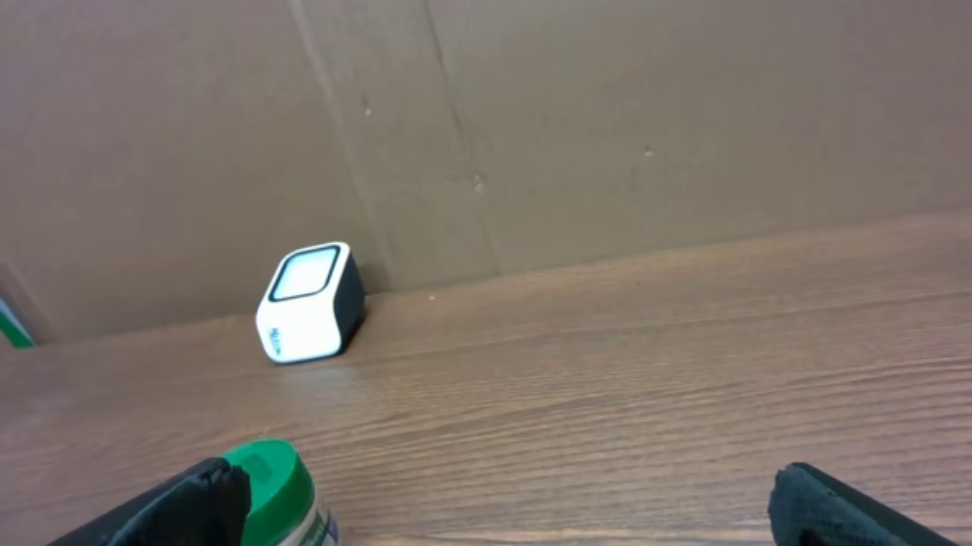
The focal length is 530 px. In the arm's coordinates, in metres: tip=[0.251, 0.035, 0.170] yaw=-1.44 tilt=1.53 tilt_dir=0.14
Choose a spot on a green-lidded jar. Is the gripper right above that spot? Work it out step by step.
Green-lidded jar: at (292, 543)
Spot straight below the gripper: below the picture
Error right in the picture ≈ -0.146 m
Error up in the picture ≈ 0.109 m
Picture right, in the arm's axes = (cos(yaw), sin(yaw)) = (cos(-1.44), sin(-1.44)) = (0.130, -0.991)
Picture up, in the arm's axes = (-sin(yaw), cos(yaw)) = (0.991, 0.130)
Move = error right × picture right + error up × picture up = -0.146 × (0.130, -0.991) + 0.109 × (0.991, 0.130) = (0.089, 0.159) m
Target = tip + move = (0.251, 0.035) + (0.089, 0.159) = (0.340, 0.194) m
Length of the move = √(0.089² + 0.159²) = 0.182 m
Lined up (within 0.02 m)? 0.182 ≥ 0.02, so no
